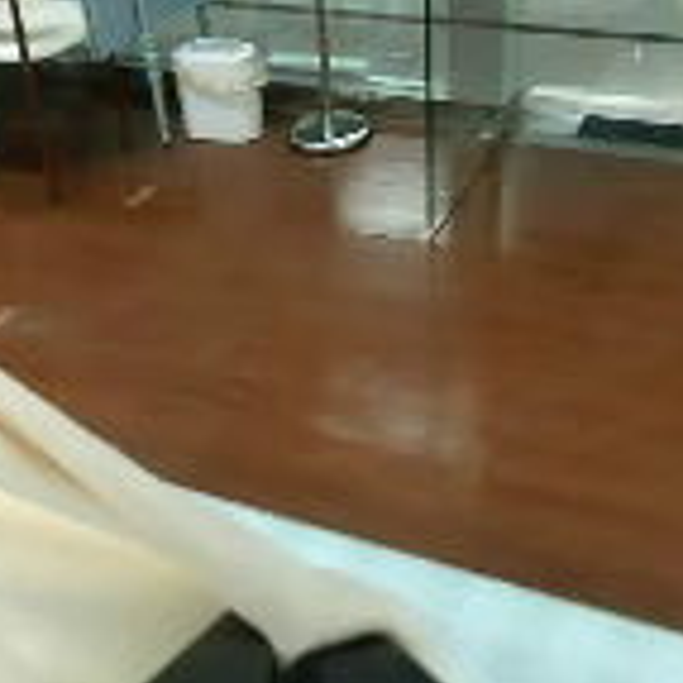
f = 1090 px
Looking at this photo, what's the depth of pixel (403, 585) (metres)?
0.90
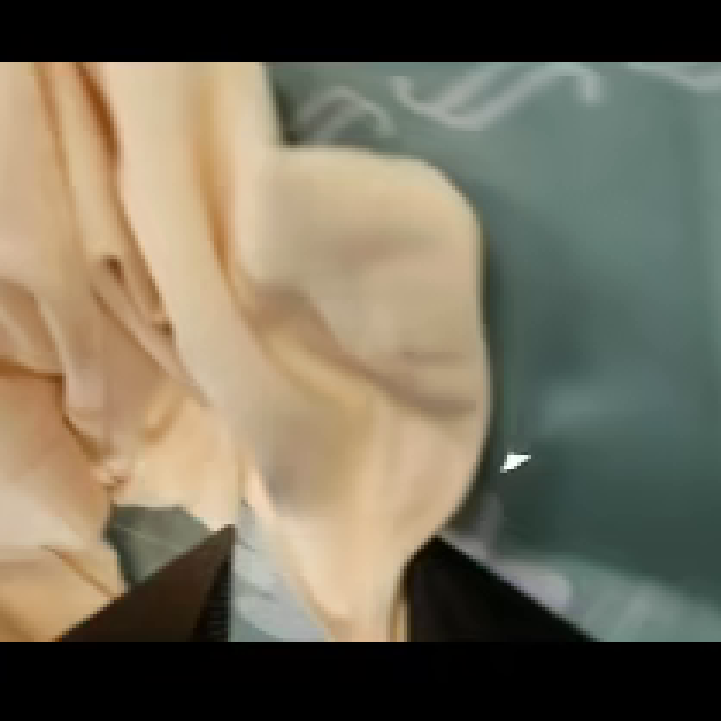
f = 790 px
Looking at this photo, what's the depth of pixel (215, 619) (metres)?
0.16
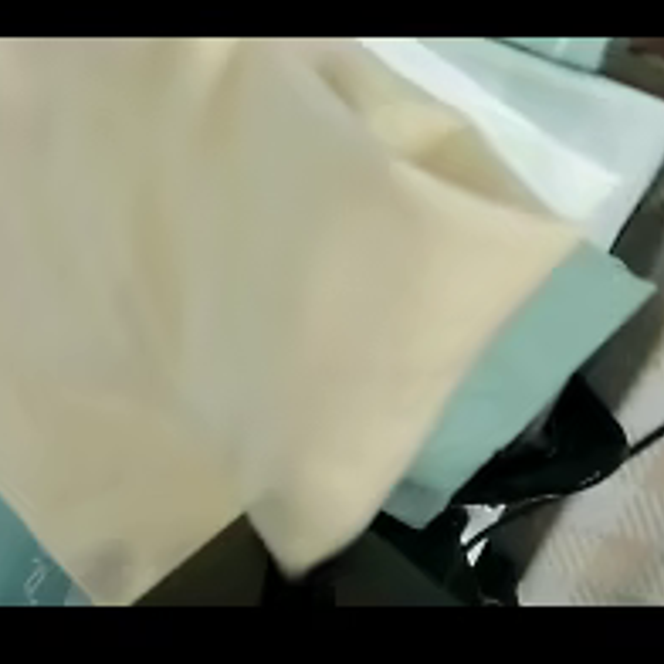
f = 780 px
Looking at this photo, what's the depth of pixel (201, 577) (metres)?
0.14
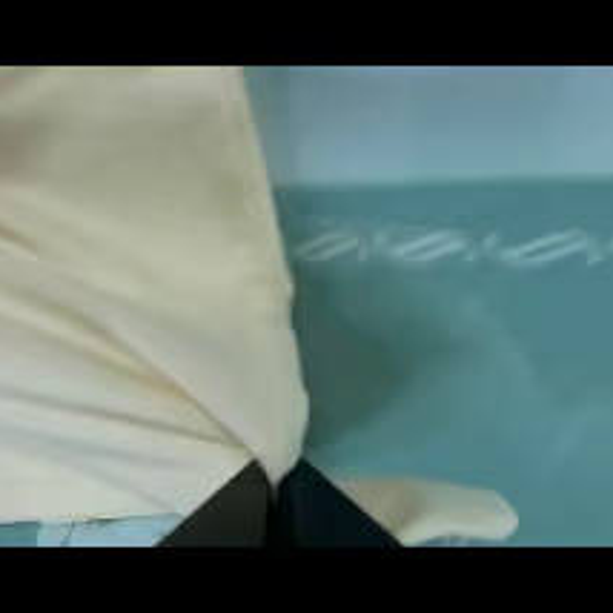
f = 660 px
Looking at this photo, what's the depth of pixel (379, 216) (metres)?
0.22
